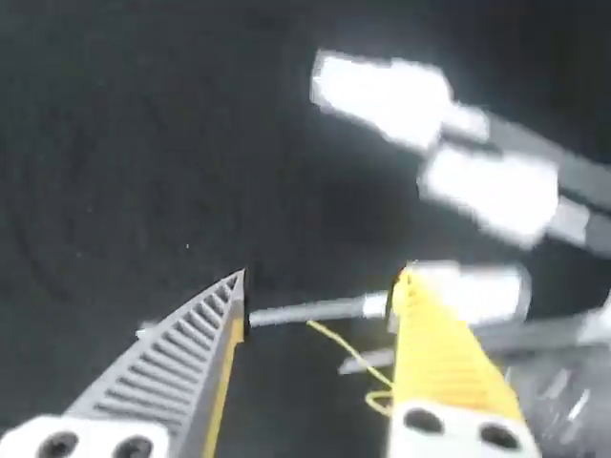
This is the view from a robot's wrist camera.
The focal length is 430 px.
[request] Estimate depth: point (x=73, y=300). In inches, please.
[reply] 7.3 inches
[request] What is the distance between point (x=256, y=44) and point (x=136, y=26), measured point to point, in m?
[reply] 0.048 meters
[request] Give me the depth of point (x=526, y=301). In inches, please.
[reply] 6.3 inches
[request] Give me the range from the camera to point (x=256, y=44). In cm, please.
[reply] 16.9 centimeters
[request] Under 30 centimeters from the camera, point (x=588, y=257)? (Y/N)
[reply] Y
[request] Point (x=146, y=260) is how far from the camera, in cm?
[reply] 18.1 centimeters
